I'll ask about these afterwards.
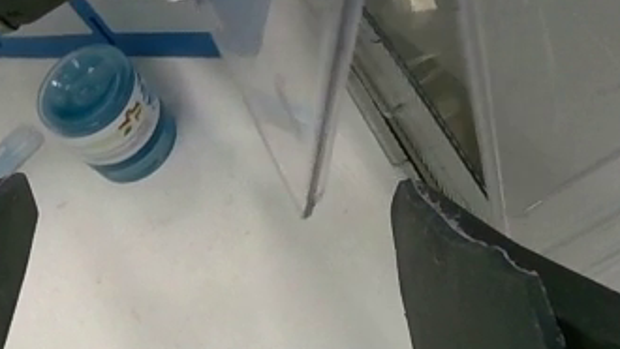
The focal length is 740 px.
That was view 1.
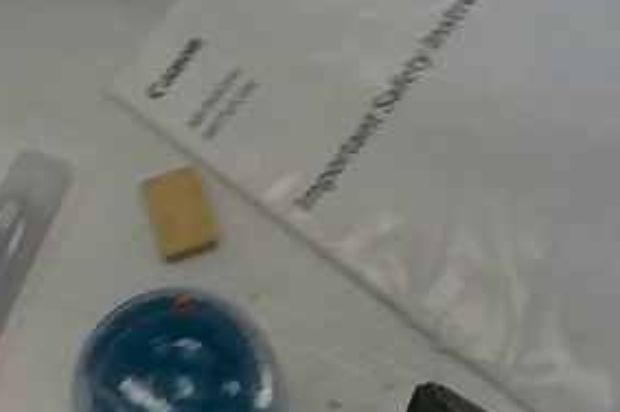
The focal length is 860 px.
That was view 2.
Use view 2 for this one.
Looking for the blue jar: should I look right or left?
Left
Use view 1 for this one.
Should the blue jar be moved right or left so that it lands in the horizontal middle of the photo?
Right
